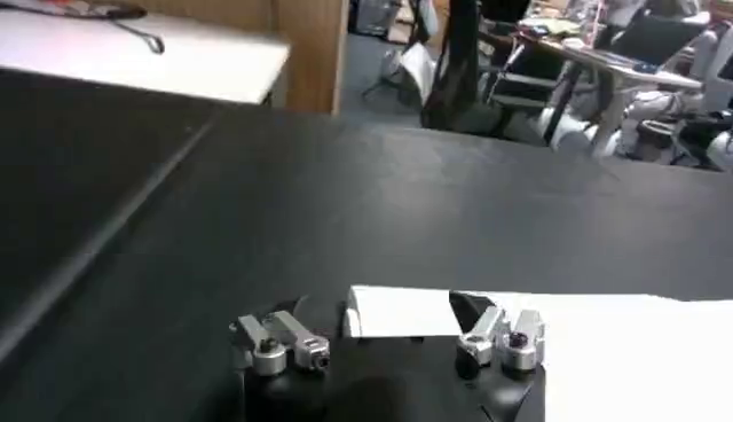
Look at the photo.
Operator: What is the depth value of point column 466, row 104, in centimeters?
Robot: 159.9
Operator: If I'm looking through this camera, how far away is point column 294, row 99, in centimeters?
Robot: 114.8
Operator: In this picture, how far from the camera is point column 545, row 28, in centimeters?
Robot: 201.5
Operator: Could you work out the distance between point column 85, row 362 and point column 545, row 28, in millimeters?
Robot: 2382
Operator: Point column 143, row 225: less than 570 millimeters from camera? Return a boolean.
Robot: True
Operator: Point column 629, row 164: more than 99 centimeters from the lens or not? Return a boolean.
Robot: False
